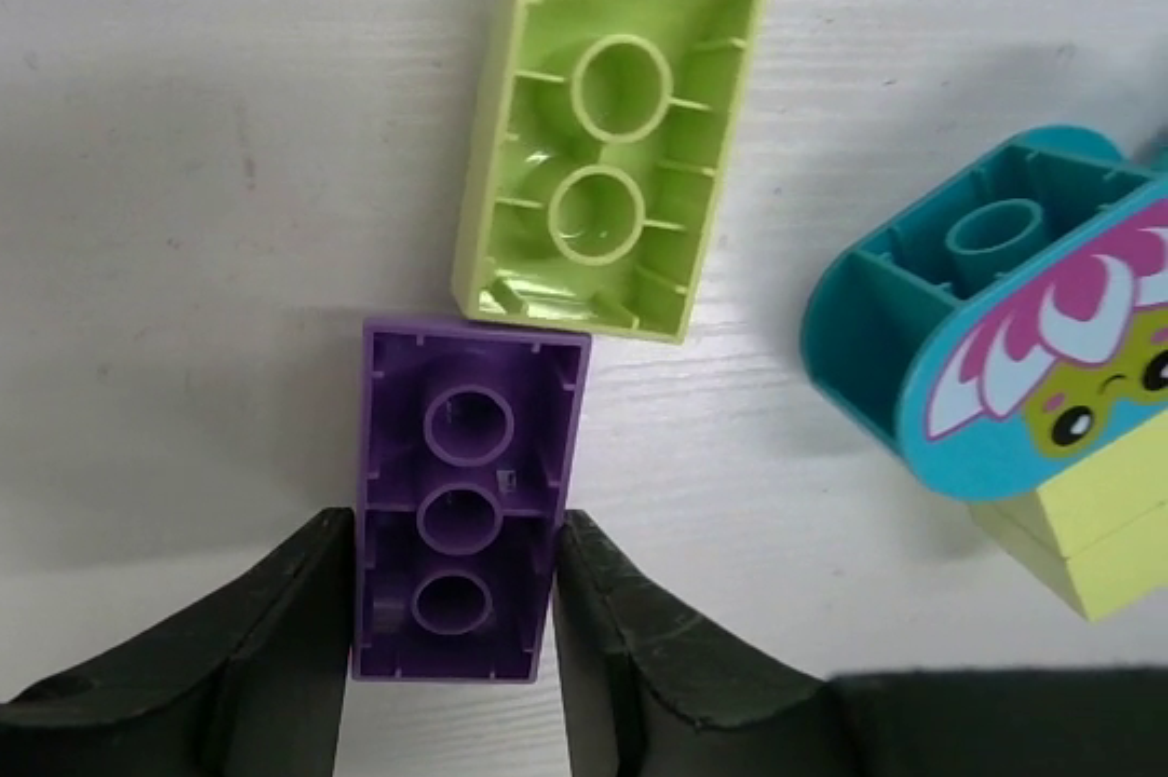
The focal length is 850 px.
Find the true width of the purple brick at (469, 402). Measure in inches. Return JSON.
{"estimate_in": 1.2}

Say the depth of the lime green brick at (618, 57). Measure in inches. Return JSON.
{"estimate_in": 4.2}

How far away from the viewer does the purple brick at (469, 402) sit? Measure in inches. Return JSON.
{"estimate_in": 5.3}

